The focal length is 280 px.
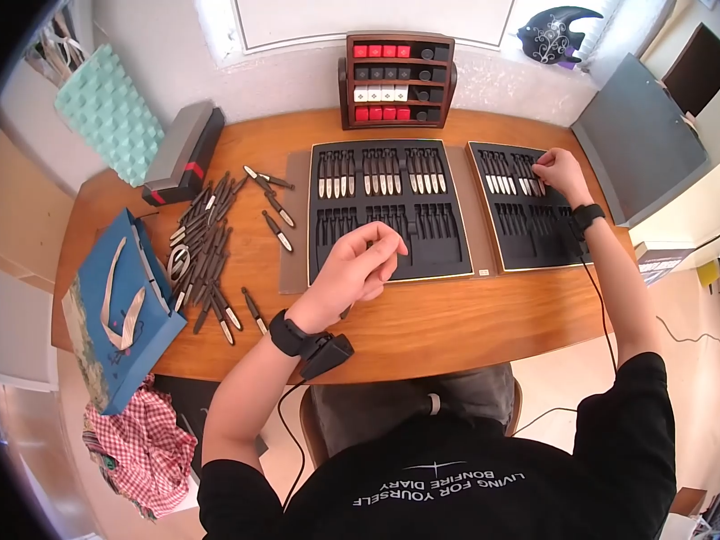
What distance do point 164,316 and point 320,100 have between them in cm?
47.5

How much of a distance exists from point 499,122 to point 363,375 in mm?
549

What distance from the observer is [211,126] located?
17.11 inches

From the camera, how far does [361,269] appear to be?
262 mm

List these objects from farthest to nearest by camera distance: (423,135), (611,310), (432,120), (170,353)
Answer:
(423,135)
(432,120)
(170,353)
(611,310)

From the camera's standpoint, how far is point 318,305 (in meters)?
0.27

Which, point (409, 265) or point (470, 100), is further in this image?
point (470, 100)

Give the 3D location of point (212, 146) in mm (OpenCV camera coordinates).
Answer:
(-299, -240, 455)

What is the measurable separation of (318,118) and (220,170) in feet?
0.69

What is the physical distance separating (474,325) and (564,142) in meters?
0.49

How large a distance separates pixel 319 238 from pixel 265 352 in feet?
0.57

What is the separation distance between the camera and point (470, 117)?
48.2cm

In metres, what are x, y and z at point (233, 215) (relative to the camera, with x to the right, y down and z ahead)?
(-0.211, -0.089, 0.420)

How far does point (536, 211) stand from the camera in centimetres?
39.1

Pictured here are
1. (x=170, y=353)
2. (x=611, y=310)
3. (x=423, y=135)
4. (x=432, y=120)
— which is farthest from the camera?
(x=423, y=135)

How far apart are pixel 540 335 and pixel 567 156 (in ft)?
0.98

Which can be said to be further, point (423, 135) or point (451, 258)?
point (423, 135)

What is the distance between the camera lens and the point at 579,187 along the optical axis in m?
0.30

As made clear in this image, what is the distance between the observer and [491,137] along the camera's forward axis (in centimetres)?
44.9

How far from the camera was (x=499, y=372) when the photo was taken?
0.51m

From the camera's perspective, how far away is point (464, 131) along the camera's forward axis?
1.515ft

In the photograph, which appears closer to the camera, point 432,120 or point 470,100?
point 432,120

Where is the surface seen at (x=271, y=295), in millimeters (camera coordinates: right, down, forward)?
(-126, 36, 377)
